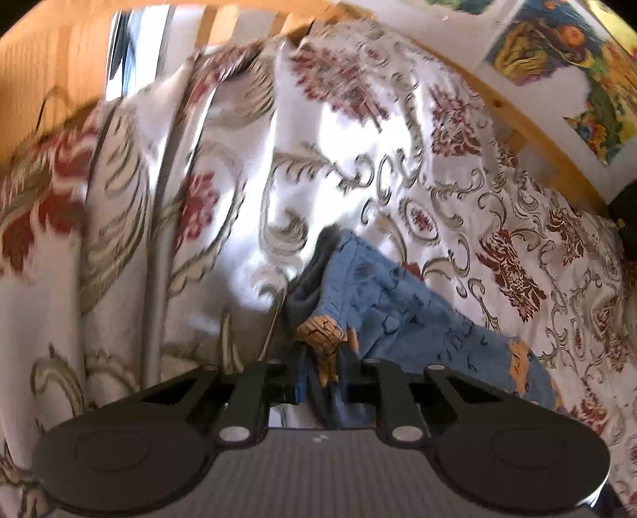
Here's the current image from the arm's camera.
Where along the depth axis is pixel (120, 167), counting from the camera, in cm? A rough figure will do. 11 centimetres
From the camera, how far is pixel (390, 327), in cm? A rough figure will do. 19 centimetres
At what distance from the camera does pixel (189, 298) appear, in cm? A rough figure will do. 12 centimetres
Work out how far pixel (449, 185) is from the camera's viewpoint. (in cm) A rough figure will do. 44 centimetres
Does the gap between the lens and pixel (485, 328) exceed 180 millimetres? yes
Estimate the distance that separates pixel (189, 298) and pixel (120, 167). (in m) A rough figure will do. 0.07 metres
